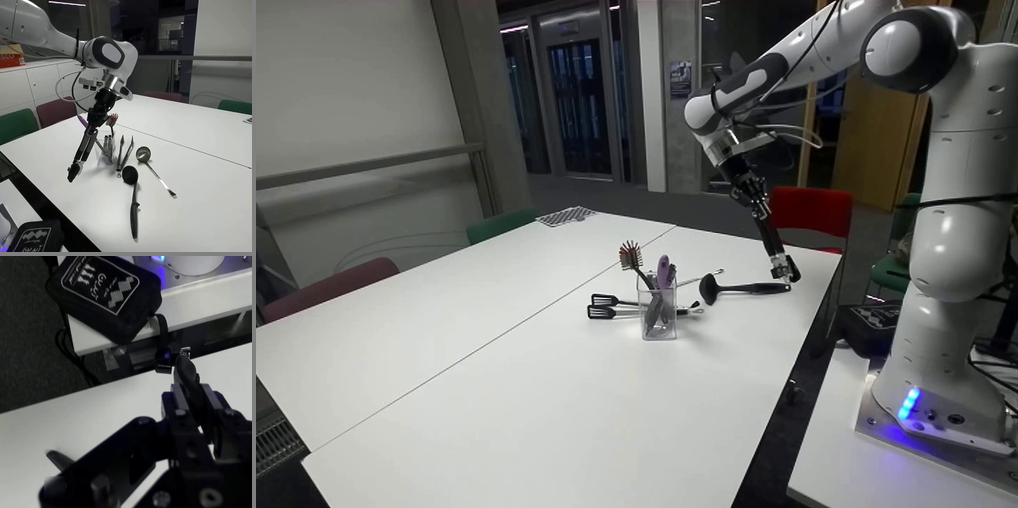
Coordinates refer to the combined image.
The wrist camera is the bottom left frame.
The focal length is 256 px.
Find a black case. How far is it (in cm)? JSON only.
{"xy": [105, 291], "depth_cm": 47.8}
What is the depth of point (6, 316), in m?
1.46
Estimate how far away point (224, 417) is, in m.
0.12
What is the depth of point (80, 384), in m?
1.31
